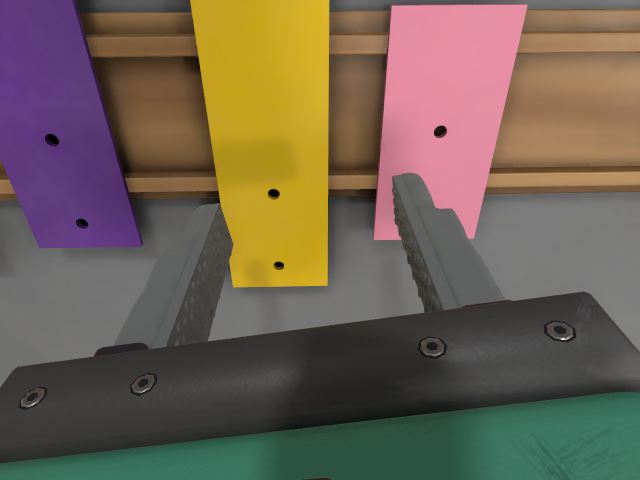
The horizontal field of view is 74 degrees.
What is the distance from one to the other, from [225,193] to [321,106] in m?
0.07

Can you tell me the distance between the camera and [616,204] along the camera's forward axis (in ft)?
0.78

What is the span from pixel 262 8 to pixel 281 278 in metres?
0.14

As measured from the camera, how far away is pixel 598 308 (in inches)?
2.84

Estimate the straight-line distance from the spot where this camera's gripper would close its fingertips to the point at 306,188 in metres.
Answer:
0.05

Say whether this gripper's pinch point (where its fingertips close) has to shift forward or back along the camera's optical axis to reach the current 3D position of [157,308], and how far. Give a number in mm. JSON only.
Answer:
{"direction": "back", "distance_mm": 53}

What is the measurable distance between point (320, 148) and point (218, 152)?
48mm

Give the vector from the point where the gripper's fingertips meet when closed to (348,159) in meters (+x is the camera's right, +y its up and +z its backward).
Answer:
(0.019, 0.030, -0.052)

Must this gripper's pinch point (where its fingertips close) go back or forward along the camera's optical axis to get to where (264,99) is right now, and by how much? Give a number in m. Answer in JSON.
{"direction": "forward", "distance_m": 0.024}

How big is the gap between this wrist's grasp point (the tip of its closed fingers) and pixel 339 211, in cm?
7.5

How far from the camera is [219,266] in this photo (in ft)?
0.49

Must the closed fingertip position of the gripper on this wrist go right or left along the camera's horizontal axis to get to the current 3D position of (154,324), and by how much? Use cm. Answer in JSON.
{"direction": "left", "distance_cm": 3.7}

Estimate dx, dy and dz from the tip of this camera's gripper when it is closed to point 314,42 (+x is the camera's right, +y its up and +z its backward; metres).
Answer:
(0.002, 0.071, -0.012)

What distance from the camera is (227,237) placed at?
0.16 m

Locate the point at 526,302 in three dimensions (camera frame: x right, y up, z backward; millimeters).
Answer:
(37, -11, -76)

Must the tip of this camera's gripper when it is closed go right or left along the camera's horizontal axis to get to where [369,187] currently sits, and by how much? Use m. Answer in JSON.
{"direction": "right", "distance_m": 0.029}

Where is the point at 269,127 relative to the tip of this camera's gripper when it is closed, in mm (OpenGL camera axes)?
(-19, 41, -31)

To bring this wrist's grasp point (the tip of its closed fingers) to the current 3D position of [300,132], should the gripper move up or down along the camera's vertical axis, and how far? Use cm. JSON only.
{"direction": "up", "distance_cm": 3.9}

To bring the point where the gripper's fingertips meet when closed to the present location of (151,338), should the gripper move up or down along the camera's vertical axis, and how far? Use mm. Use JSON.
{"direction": "down", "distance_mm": 35}

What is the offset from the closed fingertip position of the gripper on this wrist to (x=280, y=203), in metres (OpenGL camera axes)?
(-0.016, 0.008, -0.053)
